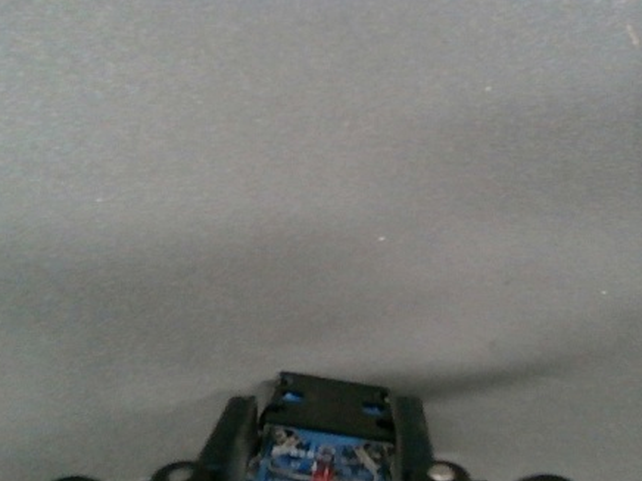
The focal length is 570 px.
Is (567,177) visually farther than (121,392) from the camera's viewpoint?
No

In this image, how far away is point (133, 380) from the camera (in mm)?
168

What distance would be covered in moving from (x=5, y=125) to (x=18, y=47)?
2.1 centimetres

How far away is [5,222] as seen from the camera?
0.523 feet

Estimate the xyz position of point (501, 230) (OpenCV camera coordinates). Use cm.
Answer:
(4.9, -0.3, 15.3)

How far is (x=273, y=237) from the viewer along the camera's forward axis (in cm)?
15.7

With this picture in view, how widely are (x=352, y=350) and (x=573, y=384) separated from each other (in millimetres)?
65

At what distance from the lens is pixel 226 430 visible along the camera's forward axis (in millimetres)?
141

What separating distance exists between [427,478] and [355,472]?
2.9 cm

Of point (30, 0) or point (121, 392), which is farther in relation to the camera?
point (121, 392)

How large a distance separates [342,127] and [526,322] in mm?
75

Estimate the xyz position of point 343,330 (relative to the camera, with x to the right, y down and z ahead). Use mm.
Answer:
(7, 25, 162)

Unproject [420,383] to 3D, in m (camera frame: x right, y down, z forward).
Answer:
(0.029, 0.042, 0.165)

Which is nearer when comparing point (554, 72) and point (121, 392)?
point (554, 72)

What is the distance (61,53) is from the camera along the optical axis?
0.487 feet

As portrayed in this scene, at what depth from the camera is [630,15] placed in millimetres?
139

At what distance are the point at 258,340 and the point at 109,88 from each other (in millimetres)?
79

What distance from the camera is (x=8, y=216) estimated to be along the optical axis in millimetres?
159

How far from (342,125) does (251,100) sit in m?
0.03

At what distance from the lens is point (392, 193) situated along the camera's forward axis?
15.2cm

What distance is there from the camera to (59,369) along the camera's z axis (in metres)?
0.17
